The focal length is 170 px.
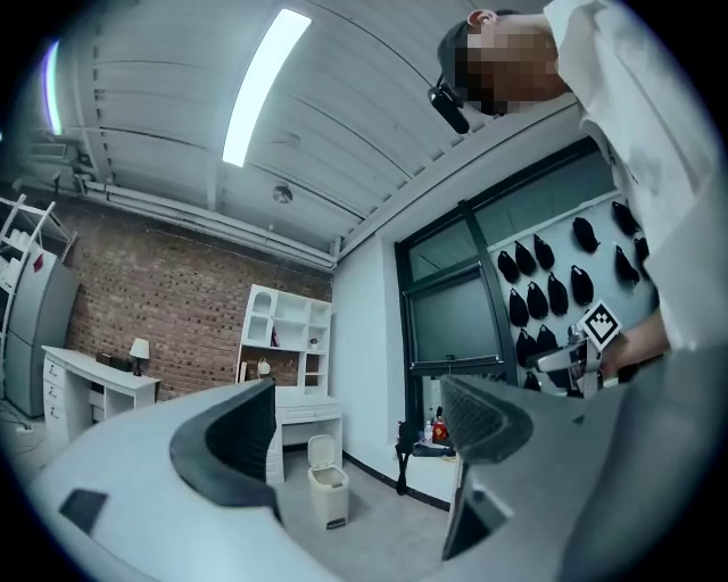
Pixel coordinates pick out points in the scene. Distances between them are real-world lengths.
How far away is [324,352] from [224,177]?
7.783ft

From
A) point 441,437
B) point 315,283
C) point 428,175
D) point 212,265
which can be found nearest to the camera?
point 441,437

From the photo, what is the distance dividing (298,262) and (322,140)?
65.59 inches

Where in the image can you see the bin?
(328, 495)

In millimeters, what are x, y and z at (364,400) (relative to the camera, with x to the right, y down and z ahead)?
(31, 1074, 1556)

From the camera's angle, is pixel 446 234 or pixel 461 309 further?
pixel 446 234

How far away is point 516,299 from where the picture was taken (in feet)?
3.338

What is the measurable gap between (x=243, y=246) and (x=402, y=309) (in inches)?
86.39

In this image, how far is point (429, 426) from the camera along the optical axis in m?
1.178

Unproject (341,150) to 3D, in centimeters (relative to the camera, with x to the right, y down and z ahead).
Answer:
(-18.3, -133.8, 132.1)

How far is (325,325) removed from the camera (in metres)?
2.148

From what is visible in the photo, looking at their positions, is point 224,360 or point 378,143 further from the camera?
point 224,360

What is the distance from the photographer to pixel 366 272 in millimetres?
2067

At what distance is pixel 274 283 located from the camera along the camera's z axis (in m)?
2.165

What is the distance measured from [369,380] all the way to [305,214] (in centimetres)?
210.4

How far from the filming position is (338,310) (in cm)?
241.0

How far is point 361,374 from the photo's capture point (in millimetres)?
1699

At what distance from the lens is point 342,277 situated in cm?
254.1
